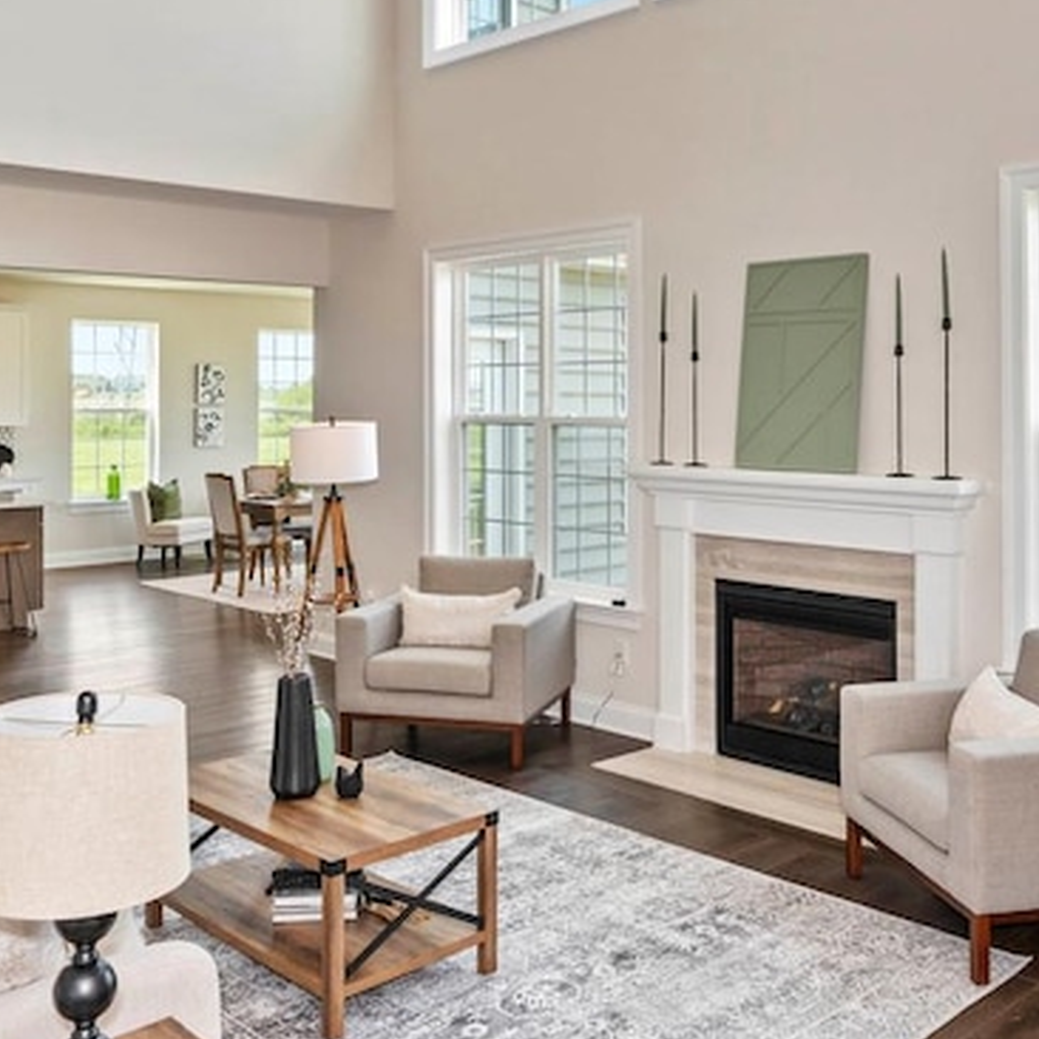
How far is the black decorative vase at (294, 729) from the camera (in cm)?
384.2
